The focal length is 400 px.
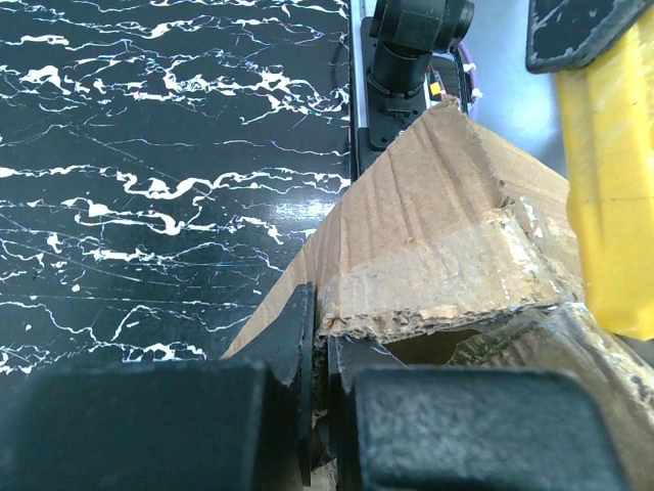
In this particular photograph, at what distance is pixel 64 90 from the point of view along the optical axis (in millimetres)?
440

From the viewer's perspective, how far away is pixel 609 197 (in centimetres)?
7.8

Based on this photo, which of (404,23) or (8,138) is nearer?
(404,23)

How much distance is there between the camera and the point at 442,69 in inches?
19.67

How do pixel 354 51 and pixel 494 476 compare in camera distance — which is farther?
pixel 354 51

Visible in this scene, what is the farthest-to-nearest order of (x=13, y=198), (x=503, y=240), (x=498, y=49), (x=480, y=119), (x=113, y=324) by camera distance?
1. (x=498, y=49)
2. (x=480, y=119)
3. (x=13, y=198)
4. (x=113, y=324)
5. (x=503, y=240)

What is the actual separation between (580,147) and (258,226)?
1.129ft

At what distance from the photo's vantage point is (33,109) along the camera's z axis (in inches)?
16.84

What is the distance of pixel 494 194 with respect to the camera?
0.297 ft

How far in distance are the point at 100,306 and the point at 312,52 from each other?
374 mm

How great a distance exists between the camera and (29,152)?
16.12 inches

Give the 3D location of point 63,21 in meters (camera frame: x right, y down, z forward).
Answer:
(-0.318, -0.273, 0.474)

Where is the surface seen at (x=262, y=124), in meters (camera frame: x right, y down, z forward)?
(-0.075, -0.140, 0.447)

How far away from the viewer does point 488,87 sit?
49.6cm

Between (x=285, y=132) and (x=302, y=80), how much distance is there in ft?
0.26

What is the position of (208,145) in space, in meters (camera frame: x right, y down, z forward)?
(-0.130, -0.112, 0.431)

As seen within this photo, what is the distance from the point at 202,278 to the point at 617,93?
0.35 meters

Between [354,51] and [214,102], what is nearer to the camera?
[214,102]

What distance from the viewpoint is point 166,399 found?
0.03 meters

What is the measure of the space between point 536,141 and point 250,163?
0.34 metres

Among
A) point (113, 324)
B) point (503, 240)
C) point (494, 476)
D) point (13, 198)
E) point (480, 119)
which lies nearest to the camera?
point (494, 476)

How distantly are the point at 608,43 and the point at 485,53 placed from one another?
1.697 ft

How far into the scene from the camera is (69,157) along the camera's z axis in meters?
0.41
